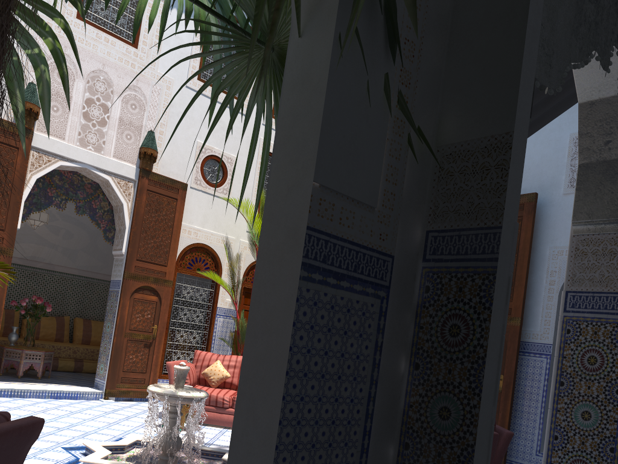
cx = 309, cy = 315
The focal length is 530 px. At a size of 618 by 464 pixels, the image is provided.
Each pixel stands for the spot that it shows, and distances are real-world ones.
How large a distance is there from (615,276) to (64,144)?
500cm

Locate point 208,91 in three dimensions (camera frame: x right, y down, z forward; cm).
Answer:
(-119, -266, 628)

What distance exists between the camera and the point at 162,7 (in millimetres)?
5820

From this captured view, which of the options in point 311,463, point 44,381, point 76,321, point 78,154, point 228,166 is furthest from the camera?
point 76,321

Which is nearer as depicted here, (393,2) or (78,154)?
(393,2)

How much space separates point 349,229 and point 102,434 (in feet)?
11.2

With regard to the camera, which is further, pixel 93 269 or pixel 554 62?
pixel 93 269

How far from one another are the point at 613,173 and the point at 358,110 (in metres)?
1.44

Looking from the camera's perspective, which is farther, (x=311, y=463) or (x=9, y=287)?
(x=9, y=287)

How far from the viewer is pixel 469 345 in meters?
1.43

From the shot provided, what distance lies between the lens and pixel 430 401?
1491mm

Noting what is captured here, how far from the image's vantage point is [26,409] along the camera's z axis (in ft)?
15.0

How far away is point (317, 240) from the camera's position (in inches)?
50.3

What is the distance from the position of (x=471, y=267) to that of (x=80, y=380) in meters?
5.84

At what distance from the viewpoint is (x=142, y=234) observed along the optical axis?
5762 mm

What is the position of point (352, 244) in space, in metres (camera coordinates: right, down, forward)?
(0.11, -0.18, 1.37)

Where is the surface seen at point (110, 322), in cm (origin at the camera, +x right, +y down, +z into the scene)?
(-216, 7, 575)

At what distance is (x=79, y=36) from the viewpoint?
526cm

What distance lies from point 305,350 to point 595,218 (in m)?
1.63

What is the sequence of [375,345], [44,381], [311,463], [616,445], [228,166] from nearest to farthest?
[311,463]
[375,345]
[616,445]
[44,381]
[228,166]

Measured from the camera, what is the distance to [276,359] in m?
1.06

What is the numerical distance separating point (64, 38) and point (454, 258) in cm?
526

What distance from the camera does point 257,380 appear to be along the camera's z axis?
110cm
